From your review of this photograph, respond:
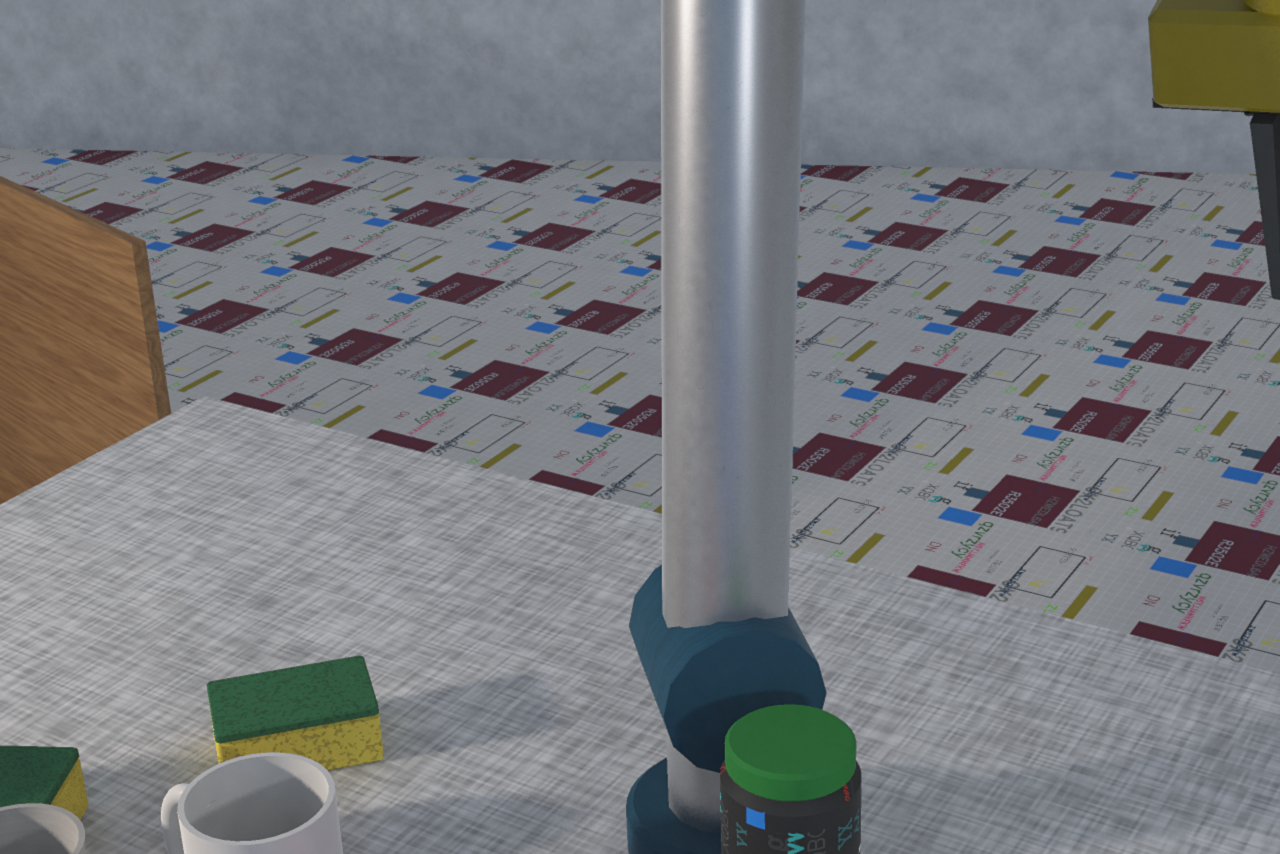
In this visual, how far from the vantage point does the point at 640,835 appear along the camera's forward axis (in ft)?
3.42

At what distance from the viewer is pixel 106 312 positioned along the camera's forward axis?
74.17 inches

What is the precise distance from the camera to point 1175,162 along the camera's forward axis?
13.366 feet

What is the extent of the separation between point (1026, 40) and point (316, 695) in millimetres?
3155

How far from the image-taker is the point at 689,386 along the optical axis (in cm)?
93.7

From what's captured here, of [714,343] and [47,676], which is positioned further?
[47,676]

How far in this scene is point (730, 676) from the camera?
38.59 inches

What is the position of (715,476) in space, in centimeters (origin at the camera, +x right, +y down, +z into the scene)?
(3.6, 2.3, 95.0)

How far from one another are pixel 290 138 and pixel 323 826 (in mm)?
3595

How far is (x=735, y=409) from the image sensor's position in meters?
0.94

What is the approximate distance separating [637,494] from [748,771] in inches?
77.17

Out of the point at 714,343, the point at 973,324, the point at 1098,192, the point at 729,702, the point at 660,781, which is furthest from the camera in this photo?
the point at 1098,192

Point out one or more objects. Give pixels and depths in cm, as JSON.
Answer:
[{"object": "sponge", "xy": [299, 713], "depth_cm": 114.8}]

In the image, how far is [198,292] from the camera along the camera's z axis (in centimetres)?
366.5

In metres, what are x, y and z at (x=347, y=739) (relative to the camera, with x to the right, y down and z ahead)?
(-0.168, 0.180, 1.155)

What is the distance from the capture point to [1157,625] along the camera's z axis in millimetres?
2502

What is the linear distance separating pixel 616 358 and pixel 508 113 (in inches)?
44.69
